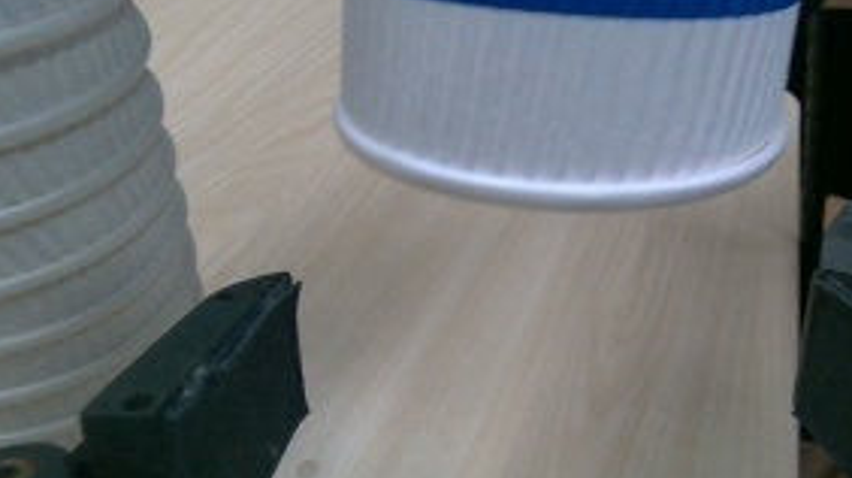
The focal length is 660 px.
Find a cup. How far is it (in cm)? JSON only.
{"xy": [569, 31], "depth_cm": 8.2}
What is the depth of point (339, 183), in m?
0.308
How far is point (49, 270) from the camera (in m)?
0.124
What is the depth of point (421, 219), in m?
0.298
